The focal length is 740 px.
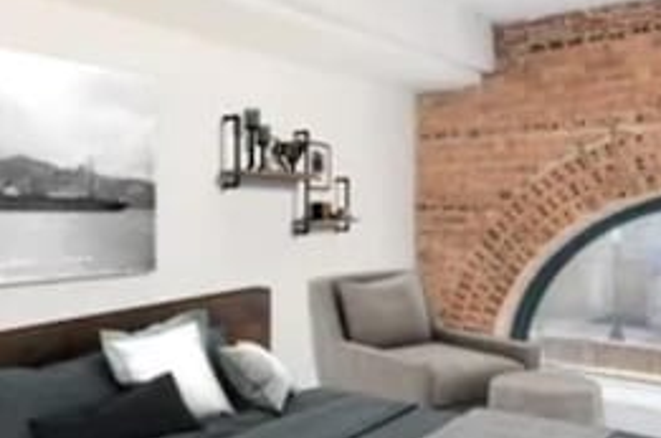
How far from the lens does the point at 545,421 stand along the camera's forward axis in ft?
9.49

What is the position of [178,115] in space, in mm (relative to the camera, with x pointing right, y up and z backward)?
(-732, 498, -3563)

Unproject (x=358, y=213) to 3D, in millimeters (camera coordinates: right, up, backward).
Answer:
(176, 31, -4784)

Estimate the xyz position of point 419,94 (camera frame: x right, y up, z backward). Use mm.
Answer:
(630, 886, -5331)

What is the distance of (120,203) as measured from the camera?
128 inches

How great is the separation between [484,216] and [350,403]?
2216 mm

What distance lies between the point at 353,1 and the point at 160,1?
3.21 feet

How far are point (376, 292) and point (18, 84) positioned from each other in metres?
2.36

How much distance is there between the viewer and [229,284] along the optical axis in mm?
3867

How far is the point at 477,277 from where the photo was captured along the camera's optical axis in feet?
16.5

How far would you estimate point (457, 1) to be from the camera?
174 inches

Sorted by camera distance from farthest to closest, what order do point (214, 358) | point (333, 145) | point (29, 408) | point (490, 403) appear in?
1. point (333, 145)
2. point (490, 403)
3. point (214, 358)
4. point (29, 408)

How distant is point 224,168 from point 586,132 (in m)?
2.26

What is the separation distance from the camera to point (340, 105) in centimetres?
463

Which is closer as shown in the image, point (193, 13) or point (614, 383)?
point (193, 13)

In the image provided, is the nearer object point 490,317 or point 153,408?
point 153,408

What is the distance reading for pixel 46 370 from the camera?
268 centimetres

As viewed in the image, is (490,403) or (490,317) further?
(490,317)

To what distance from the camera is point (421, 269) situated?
5.35 meters

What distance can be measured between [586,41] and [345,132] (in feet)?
5.14

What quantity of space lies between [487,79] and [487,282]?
4.44ft

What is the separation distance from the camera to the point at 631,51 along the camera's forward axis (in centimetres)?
440

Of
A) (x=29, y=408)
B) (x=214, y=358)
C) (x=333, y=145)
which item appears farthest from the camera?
(x=333, y=145)
